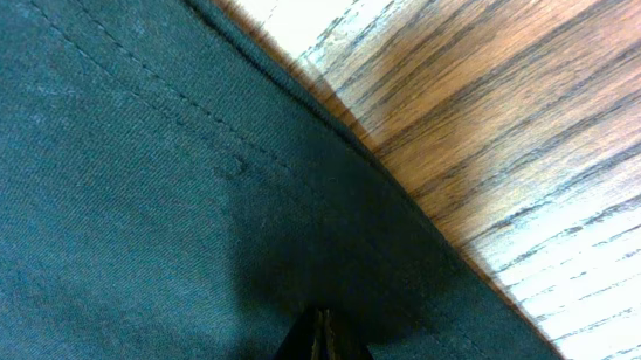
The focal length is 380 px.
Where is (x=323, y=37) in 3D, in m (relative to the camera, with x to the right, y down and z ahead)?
(0.001, -0.027, 0.074)

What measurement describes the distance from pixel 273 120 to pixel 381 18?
28mm

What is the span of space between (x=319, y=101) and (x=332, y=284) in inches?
1.61

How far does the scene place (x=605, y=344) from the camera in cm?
8.2

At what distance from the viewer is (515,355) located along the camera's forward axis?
0.277 feet

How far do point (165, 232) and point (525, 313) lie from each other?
8.4 centimetres

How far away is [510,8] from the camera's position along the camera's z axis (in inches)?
2.59

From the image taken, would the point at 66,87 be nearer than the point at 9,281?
Yes

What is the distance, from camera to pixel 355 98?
76 millimetres

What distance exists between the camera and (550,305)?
3.20 inches

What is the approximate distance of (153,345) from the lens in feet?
0.338

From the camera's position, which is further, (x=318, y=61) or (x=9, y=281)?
(x=9, y=281)

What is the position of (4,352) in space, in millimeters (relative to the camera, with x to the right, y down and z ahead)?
(-97, 53, 115)

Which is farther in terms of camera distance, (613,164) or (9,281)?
(9,281)

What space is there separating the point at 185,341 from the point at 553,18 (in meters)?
0.111

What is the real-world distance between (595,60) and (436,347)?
0.067 metres

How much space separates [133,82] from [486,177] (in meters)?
0.073

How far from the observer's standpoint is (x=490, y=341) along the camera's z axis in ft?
0.277

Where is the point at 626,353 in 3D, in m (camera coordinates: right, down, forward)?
(0.067, 0.038, 0.081)

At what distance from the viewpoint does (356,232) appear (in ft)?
0.268

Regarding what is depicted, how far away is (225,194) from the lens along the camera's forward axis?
8.2cm
